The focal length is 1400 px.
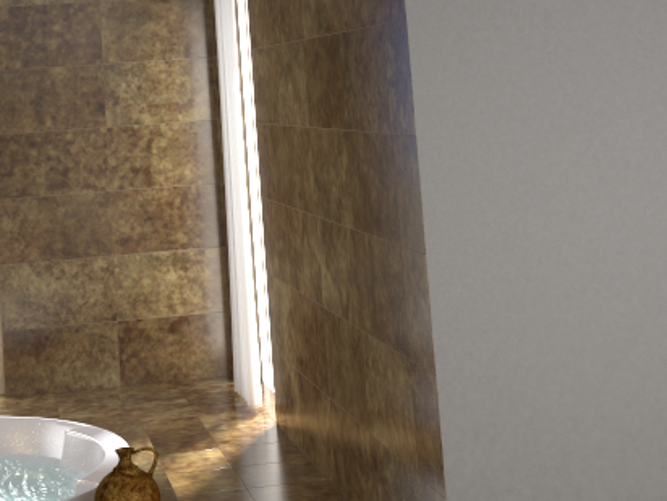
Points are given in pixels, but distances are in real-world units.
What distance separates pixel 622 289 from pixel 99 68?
162 inches

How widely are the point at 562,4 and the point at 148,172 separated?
399 cm

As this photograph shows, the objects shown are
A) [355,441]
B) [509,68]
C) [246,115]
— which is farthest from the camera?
[246,115]

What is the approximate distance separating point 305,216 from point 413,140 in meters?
1.67

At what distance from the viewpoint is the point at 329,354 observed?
19.2 ft

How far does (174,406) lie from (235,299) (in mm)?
621

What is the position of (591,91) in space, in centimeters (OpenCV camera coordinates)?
(81, -50, 452)

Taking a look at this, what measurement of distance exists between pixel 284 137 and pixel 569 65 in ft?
6.71

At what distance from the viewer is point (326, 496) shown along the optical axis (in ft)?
19.3

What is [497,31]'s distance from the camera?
14.5 feet

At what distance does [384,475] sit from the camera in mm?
5202

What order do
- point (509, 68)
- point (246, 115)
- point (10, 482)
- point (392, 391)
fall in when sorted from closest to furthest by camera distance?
point (509, 68), point (392, 391), point (10, 482), point (246, 115)

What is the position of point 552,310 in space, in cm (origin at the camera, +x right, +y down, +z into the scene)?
(67, 17, 455)

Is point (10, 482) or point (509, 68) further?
point (10, 482)

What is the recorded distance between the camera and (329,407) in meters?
5.94

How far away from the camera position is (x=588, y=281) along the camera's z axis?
457 centimetres

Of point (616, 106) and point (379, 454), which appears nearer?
point (616, 106)

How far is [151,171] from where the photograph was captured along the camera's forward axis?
802cm

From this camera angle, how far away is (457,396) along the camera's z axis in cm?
450

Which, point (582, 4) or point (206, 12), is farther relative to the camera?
point (206, 12)

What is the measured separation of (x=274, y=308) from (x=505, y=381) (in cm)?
248

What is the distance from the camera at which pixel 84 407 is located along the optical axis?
25.1 ft

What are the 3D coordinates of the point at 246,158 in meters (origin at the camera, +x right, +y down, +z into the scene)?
(-0.48, -0.51, 7.95)
